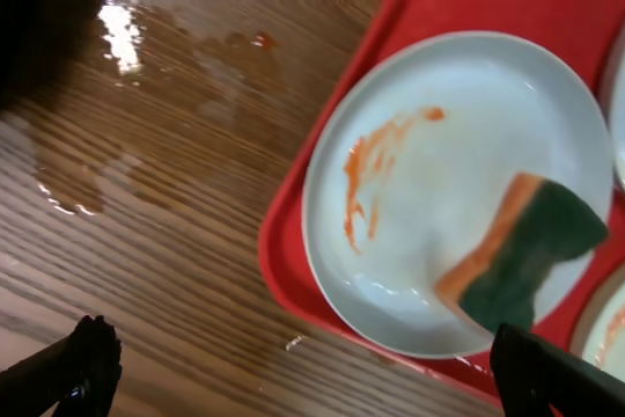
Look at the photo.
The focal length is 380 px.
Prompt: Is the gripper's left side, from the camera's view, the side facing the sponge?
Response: No

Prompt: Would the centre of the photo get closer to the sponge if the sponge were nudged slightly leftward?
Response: Yes

